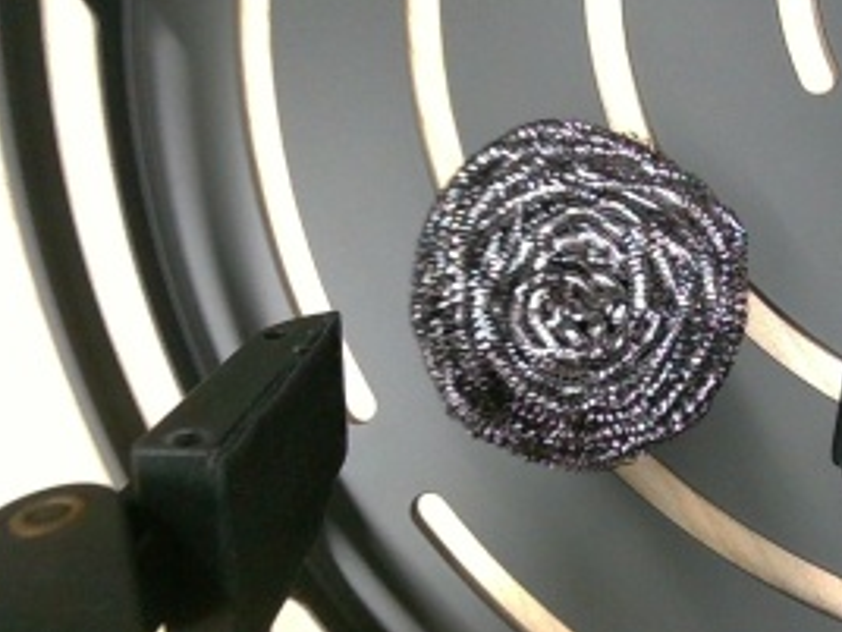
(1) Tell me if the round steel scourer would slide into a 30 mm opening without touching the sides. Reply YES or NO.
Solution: NO
